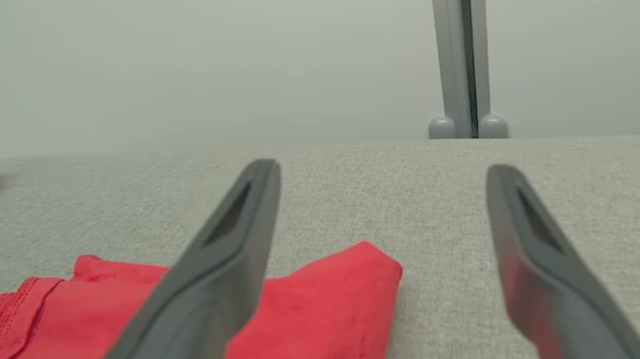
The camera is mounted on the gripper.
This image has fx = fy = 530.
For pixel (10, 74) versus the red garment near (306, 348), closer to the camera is the red garment near (306, 348).
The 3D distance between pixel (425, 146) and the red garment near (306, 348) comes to 25.6 centimeters.
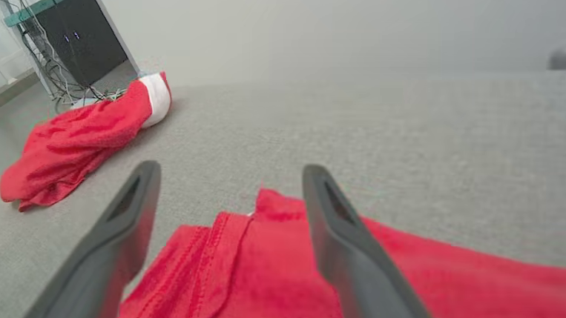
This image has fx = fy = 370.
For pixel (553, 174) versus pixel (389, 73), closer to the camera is pixel (553, 174).
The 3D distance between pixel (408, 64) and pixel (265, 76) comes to 30.6 centimeters.
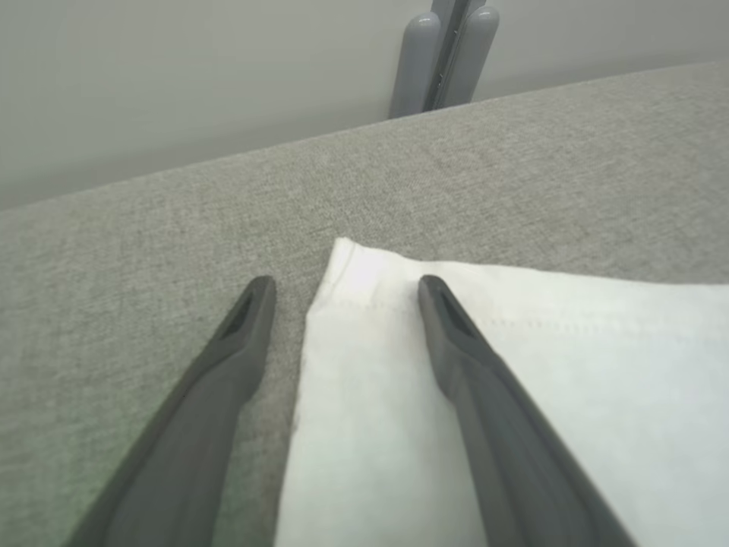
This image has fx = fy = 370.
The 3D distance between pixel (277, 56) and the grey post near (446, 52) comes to 17.9 centimeters.
